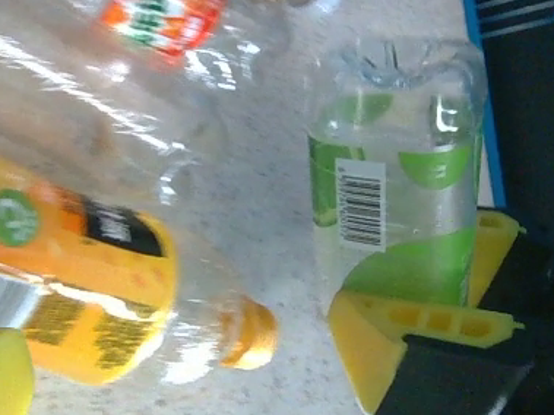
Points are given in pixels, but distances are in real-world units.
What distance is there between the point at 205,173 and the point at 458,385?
0.17 metres

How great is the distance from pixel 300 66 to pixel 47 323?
0.814 ft

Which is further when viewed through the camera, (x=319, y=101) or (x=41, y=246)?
(x=319, y=101)

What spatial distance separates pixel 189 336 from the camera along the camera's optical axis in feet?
0.69

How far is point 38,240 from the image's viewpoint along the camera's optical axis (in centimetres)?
16.7

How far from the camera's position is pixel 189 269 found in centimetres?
20.8

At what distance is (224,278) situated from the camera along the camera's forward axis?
225 millimetres

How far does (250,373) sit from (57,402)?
0.11 meters

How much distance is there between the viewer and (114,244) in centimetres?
18.7

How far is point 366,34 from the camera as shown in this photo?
440 millimetres

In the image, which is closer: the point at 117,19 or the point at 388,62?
the point at 388,62

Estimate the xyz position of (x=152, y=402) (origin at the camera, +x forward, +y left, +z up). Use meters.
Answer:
(0.266, 0.055, -0.087)

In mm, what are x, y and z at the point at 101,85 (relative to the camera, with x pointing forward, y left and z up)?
(225, 70, 49)

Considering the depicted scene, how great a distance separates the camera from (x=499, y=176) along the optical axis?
677mm

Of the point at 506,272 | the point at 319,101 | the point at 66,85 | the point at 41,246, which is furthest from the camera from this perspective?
the point at 506,272

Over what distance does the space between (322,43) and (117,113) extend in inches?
7.73

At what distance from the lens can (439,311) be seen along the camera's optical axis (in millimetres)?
196

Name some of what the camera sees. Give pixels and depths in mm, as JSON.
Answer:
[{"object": "orange bottle", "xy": [25, 269], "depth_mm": 164}]
